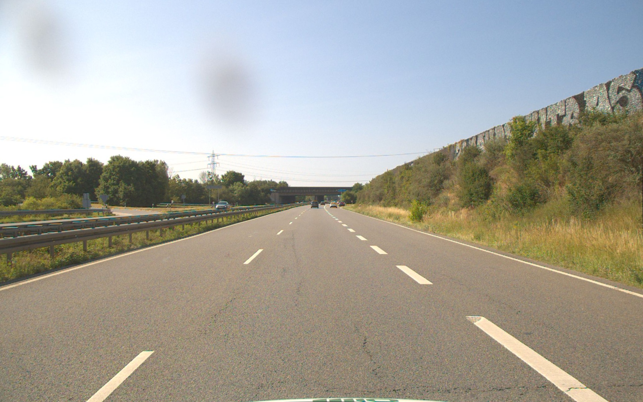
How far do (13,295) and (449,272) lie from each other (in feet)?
28.1

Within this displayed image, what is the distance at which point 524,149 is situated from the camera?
33102 mm

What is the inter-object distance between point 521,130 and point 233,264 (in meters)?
26.4

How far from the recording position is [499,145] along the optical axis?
39.2 m

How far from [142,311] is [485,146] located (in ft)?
118

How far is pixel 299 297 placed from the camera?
8.73 m

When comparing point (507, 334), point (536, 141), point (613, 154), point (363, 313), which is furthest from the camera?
point (536, 141)

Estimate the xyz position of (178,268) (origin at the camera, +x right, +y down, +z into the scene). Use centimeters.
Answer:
(-344, 157, 1258)

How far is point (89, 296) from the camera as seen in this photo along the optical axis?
28.8ft

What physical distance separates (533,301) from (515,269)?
4208 millimetres

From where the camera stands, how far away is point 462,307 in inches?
315

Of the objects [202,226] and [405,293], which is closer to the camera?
[405,293]

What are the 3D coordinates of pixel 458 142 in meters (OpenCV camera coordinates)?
(13.63, -5.44, 56.04)

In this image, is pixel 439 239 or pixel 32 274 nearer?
pixel 32 274

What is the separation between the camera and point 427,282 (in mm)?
10442

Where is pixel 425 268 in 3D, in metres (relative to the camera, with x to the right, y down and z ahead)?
(2.34, 1.59, 12.81)

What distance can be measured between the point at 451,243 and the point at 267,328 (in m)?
15.3

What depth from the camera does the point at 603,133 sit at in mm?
19692

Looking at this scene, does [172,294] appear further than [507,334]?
Yes

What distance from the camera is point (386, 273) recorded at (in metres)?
11.9

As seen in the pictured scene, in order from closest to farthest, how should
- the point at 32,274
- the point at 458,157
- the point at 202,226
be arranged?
the point at 32,274, the point at 202,226, the point at 458,157

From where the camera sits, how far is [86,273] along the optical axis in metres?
12.0

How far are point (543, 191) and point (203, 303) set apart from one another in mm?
22347
